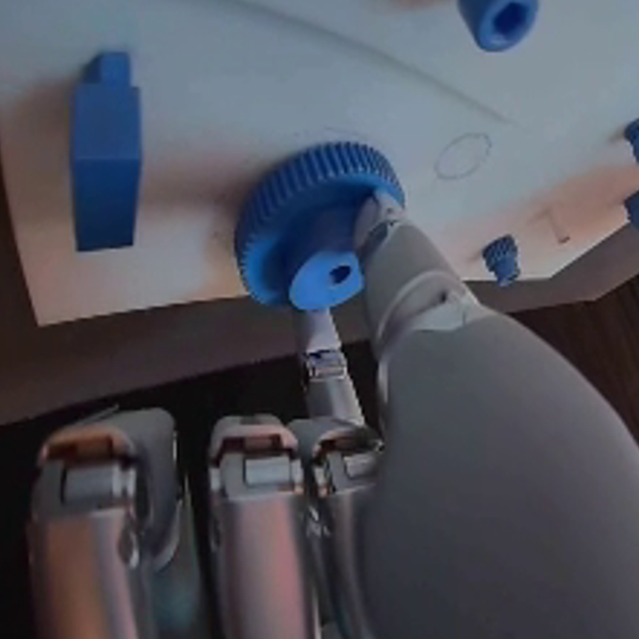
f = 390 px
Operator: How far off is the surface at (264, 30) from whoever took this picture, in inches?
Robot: Roughly 3.1 inches.
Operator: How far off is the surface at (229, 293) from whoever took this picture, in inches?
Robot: Roughly 6.9 inches.
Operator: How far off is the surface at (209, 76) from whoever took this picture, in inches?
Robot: Roughly 3.3 inches.
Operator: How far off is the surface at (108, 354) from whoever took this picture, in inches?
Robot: Roughly 7.1 inches.
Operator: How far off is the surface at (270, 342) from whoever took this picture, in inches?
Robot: Roughly 10.2 inches.
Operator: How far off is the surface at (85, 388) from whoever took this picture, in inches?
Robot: Roughly 7.9 inches.
